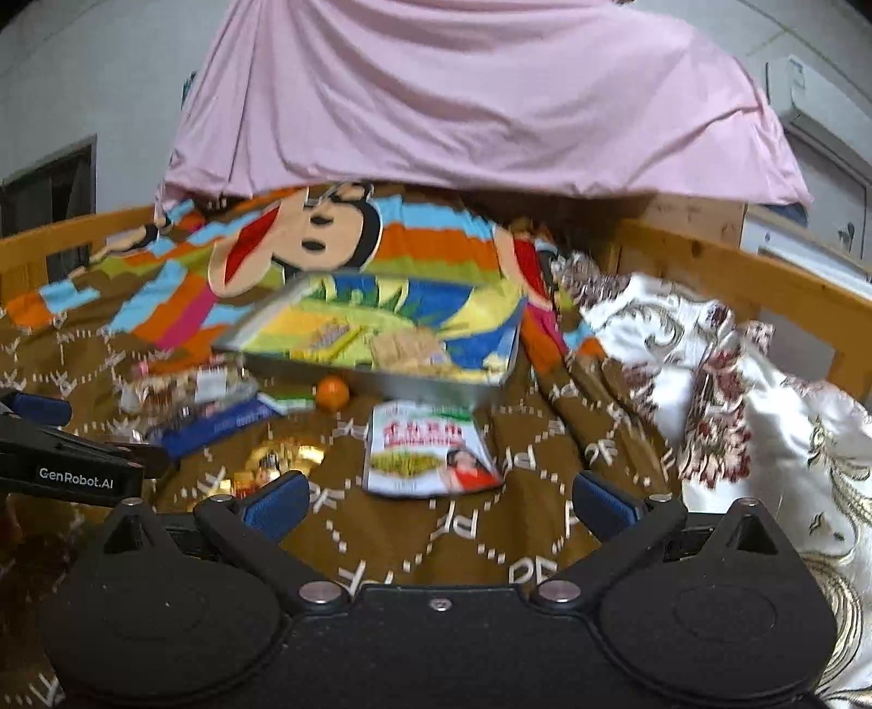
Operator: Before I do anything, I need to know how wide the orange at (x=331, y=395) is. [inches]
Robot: 1.4 inches
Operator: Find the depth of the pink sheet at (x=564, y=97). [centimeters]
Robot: 63.4 centimeters
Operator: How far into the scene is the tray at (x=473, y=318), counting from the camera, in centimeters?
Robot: 55.9 centimeters
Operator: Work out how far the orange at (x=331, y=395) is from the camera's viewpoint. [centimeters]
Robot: 39.0 centimeters
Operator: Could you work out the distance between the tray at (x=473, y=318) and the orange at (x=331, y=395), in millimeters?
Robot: 247 millimeters
